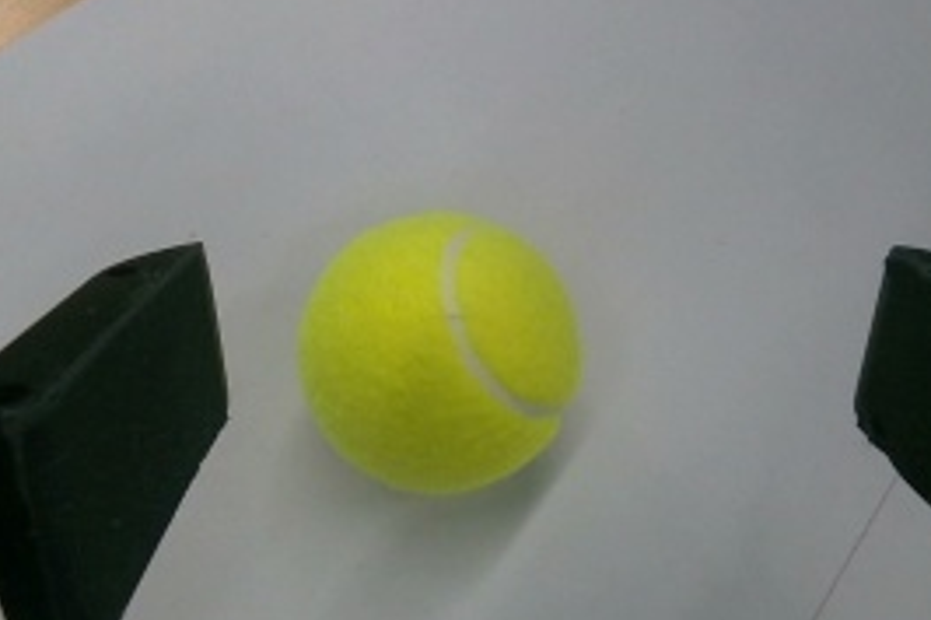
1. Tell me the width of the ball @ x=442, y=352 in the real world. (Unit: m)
0.06 m
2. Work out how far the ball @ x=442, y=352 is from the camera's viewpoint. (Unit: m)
0.15 m
